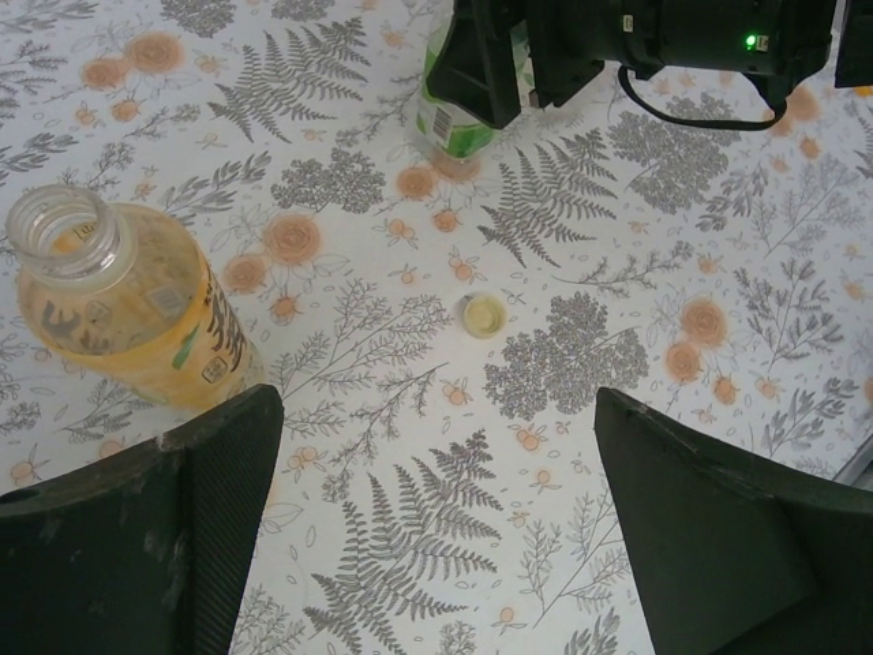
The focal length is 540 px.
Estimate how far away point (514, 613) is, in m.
0.33
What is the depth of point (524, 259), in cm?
41.5
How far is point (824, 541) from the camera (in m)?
0.06
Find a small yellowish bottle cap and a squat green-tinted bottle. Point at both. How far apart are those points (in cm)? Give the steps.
Small yellowish bottle cap: pixel (482, 315), depth ≈ 39.0 cm
Squat green-tinted bottle: pixel (457, 116), depth ≈ 36.6 cm
Offset in the image plane ≈ 13.7 cm
Depth offset = 39.0 − 36.6 = 2.4 cm
Total distance = √(offset in the image plane² + depth offset²) = √(13.7² + 2.4²) = 13.9 cm
